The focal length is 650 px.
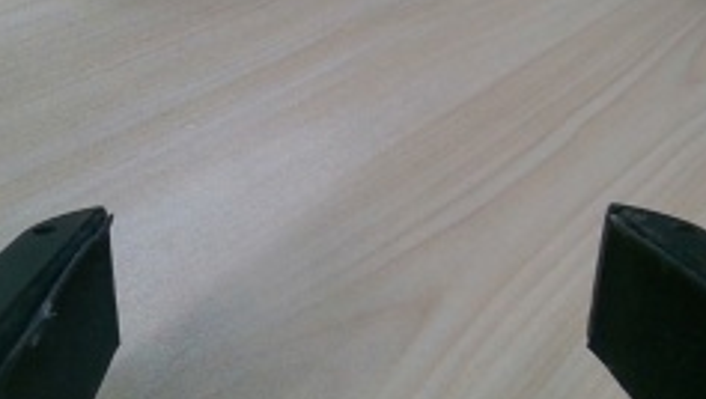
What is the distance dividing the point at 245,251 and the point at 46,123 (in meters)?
0.056

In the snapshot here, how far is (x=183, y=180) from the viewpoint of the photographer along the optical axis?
5.92 inches

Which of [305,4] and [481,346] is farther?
[305,4]

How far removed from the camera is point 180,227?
0.145 m

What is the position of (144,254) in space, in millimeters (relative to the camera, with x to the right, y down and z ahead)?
(-46, 12, 139)

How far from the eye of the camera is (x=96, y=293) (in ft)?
0.292

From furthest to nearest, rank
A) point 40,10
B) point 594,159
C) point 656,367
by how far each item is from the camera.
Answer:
point 594,159 > point 40,10 > point 656,367

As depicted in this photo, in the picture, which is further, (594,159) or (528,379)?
(594,159)

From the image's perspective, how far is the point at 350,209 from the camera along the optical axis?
16.3 cm

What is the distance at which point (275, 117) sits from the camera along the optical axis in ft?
0.551

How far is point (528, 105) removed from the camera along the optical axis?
0.202 meters

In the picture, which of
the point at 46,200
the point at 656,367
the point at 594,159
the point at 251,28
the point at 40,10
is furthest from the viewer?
the point at 594,159

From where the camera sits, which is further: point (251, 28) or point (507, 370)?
point (251, 28)

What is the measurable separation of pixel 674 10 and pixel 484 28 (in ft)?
0.294

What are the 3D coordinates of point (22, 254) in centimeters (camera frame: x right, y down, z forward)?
(-4.3, 0.7, 8.0)

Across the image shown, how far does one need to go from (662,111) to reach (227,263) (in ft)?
0.515

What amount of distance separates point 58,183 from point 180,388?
53 millimetres

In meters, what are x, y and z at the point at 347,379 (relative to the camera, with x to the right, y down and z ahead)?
(-0.002, 0.039, 0.141)

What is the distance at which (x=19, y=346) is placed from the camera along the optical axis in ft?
0.220

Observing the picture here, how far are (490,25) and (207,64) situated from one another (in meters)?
0.096

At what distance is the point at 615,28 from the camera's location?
236 millimetres

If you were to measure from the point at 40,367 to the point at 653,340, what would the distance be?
2.97 inches

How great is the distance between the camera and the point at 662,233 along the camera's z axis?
89mm
